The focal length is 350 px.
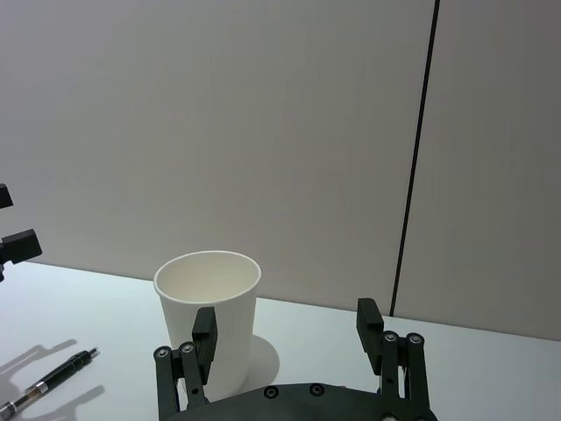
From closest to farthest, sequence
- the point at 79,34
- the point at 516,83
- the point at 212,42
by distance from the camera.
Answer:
the point at 516,83, the point at 212,42, the point at 79,34

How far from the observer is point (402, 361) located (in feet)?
0.449

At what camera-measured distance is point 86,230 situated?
1.635 feet

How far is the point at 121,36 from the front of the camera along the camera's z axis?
15.36 inches

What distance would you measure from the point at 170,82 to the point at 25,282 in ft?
1.166

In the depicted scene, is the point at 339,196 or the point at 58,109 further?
the point at 58,109

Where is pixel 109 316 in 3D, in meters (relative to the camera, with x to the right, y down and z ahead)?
(-0.210, 0.131, 0.425)

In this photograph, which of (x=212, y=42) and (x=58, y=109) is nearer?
(x=212, y=42)

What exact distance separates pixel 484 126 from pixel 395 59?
108mm

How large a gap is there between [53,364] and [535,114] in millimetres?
537

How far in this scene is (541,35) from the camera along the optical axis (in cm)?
29.7

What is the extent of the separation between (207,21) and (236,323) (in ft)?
1.005

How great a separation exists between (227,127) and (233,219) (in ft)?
0.373

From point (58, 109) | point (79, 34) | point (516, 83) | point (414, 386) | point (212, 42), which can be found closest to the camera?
point (414, 386)

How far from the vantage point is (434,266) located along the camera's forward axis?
391 millimetres

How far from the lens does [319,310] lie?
43.3cm

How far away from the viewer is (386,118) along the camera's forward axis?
1.158 ft

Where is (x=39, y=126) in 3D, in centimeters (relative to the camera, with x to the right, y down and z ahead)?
(-31.8, -11.2, 45.6)

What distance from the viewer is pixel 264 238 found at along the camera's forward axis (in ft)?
1.423

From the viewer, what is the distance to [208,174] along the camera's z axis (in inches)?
16.65

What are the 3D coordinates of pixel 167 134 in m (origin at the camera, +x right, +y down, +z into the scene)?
(-0.134, -0.092, 0.418)

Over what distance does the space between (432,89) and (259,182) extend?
20.6 centimetres

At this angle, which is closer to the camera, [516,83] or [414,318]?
[516,83]
